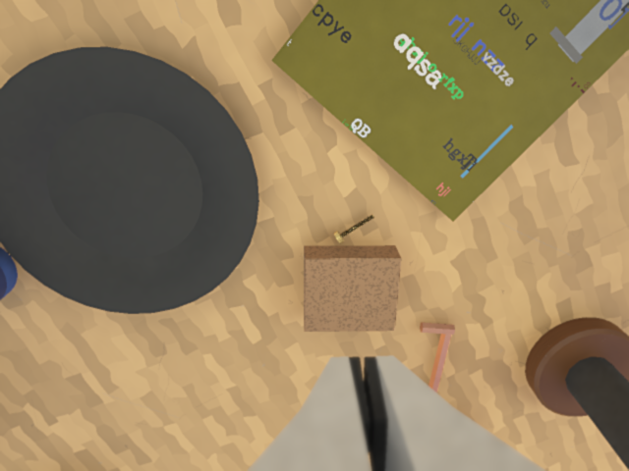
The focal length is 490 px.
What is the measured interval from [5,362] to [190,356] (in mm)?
150

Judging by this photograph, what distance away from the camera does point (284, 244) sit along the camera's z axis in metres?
0.366

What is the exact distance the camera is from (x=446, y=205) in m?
0.349

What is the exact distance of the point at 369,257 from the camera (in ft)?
1.144

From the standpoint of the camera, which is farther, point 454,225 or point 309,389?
point 309,389

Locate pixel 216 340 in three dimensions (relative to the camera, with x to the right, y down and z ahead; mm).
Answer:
(-80, 86, 397)

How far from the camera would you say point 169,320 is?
0.387m

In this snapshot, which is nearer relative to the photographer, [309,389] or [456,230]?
[456,230]

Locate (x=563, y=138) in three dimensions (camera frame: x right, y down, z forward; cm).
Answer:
(17.7, -6.9, 34.4)

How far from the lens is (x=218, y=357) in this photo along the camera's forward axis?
403 mm

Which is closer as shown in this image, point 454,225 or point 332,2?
point 332,2

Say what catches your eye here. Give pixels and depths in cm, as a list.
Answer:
- plate (122, 181): 33.9 cm
- hex key (441, 349): 39.9 cm
- box (350, 287): 35.5 cm
- bolt (351, 229): 35.7 cm

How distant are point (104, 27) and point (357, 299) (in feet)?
0.814

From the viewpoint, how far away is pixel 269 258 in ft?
1.215

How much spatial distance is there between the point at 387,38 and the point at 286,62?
0.214 feet

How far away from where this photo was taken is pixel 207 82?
0.320 metres

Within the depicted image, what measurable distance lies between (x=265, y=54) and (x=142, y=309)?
0.205m

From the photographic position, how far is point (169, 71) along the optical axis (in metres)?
0.301
